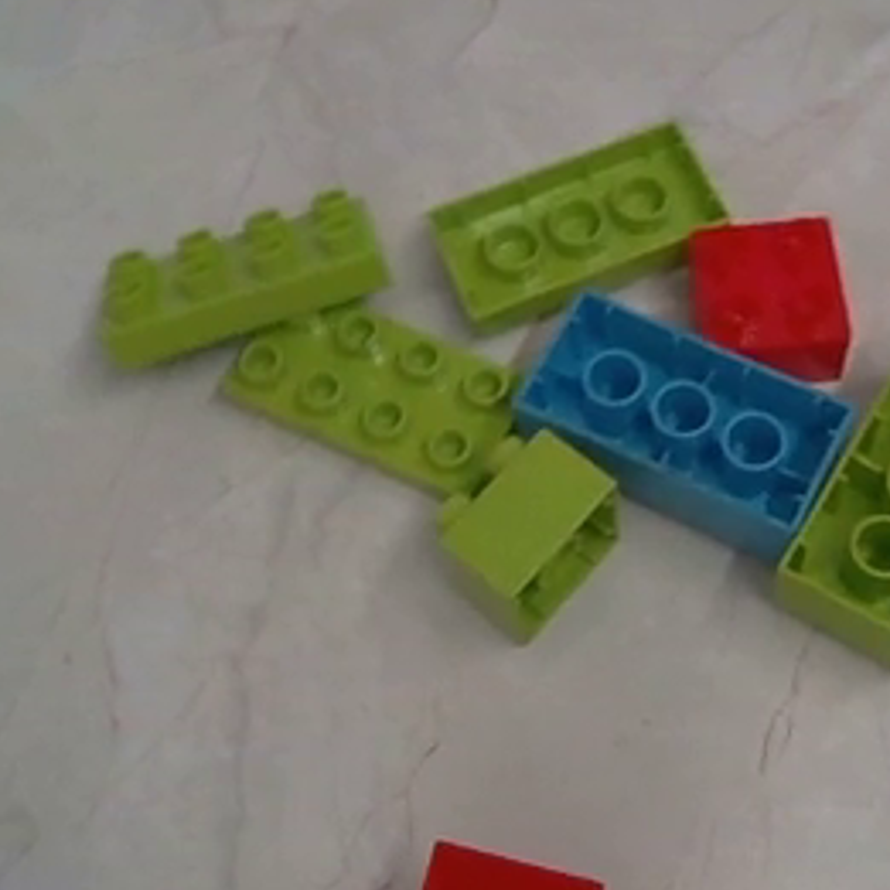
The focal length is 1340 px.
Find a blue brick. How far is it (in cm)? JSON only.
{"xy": [710, 434], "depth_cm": 28.2}
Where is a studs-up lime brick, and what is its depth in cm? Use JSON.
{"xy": [219, 288], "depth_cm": 29.4}
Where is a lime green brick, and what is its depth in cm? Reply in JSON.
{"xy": [530, 537], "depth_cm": 25.7}
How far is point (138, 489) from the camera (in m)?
0.299
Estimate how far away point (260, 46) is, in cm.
34.7
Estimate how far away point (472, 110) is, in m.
0.336
